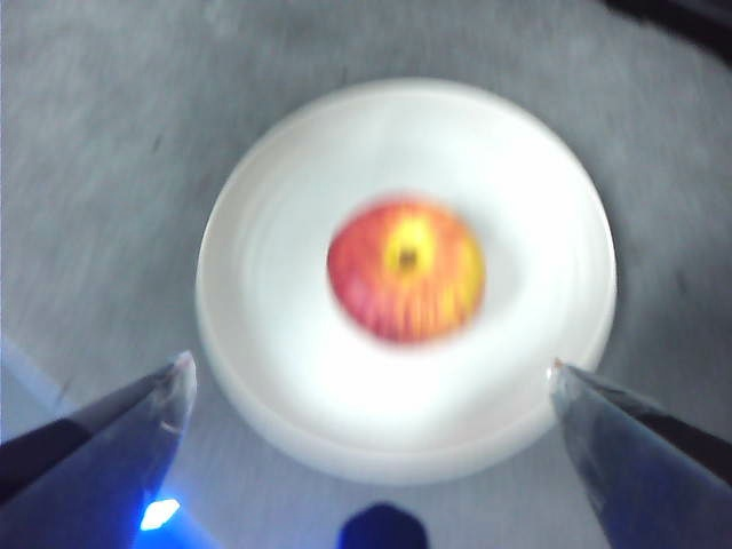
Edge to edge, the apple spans 0.061 metres.
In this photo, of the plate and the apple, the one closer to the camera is the apple.
